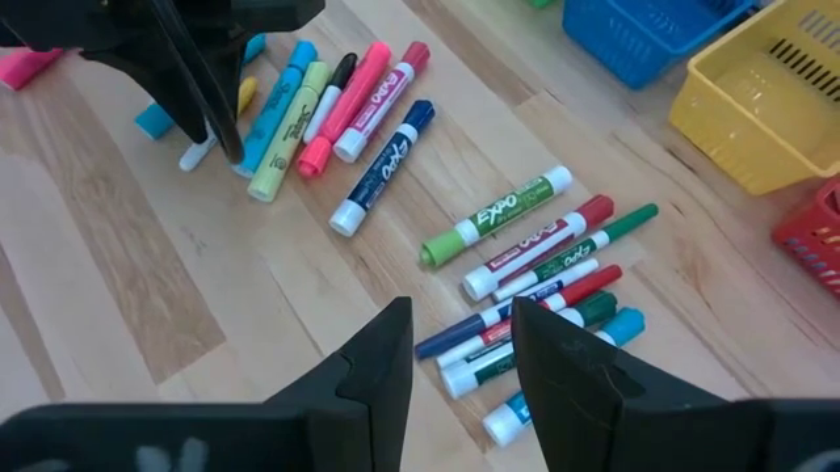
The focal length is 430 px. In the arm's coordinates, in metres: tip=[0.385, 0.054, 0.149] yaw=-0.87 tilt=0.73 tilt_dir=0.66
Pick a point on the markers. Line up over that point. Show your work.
Markers: pixel (525, 243)
Where the gripper would land: (427, 364)
Offset right in the image ~ 0.064 m
Offset up in the image ~ 0.077 m
Image right, in the arm's axes = (cos(yaw), sin(yaw)) = (cos(-0.87), sin(-0.87)) = (0.645, -0.764)
Image up, in the arm's axes = (-sin(yaw), cos(yaw)) = (0.764, 0.645)
Move = offset right * image right + offset up * image up = 0.064 * (0.645, -0.764) + 0.077 * (0.764, 0.645) = (0.100, 0.001) m
New position = tip + move = (0.385, 0.054) + (0.100, 0.001) = (0.485, 0.055) m
Length of the move = sqrt(0.100**2 + 0.001**2) = 0.100 m
Already lined up (within 0.02 m)? 0.100 >= 0.02, so no
